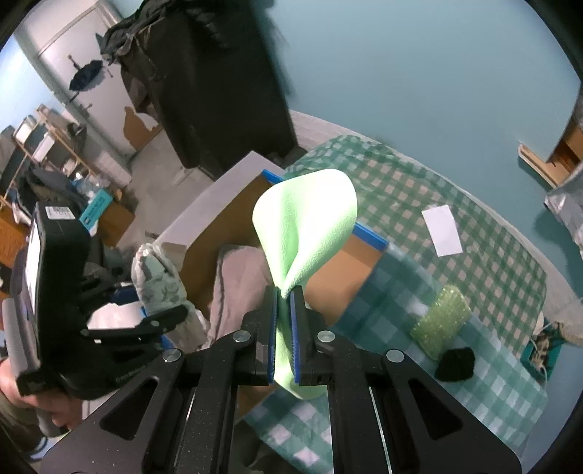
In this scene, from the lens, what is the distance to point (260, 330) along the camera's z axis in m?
0.08

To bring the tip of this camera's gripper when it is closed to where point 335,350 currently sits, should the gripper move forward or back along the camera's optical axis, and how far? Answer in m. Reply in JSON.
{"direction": "back", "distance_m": 0.059}

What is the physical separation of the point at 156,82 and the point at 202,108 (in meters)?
0.22

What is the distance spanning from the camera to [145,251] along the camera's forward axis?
177mm

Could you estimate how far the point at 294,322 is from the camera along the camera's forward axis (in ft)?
0.29

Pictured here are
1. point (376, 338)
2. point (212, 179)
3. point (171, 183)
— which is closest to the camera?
point (376, 338)

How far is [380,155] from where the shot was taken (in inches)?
31.07

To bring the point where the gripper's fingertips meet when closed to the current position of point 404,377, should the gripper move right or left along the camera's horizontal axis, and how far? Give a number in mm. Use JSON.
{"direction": "right", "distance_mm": 38}

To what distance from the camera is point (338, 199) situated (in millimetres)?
130

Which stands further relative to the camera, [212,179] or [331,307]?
[212,179]

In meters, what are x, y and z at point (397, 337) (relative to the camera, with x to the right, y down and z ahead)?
(0.175, 0.152, 0.284)

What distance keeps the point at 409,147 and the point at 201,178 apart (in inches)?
55.28

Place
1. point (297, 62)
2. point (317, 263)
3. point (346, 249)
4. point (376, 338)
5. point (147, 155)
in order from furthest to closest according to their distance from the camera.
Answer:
point (147, 155) > point (297, 62) > point (346, 249) > point (376, 338) > point (317, 263)

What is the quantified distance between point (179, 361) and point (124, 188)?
2.50m

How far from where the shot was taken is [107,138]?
5.869 ft

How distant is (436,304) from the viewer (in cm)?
26.9

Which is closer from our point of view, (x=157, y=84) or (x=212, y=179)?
(x=157, y=84)

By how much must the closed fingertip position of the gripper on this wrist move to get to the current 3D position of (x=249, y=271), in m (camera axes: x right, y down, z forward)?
(-0.053, 0.018, 0.221)

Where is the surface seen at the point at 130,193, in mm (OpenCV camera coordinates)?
(-1476, -416, 1814)

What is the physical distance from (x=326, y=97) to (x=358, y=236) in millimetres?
775

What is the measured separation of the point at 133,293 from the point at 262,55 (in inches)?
38.22

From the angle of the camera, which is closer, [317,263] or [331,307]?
[317,263]

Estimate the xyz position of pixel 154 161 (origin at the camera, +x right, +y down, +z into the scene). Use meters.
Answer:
(-1.300, -0.764, 1.937)

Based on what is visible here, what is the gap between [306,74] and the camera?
740 millimetres

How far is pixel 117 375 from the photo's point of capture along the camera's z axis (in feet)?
0.28

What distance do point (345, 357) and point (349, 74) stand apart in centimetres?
84.5

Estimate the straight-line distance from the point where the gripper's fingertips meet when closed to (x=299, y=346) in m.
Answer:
0.05
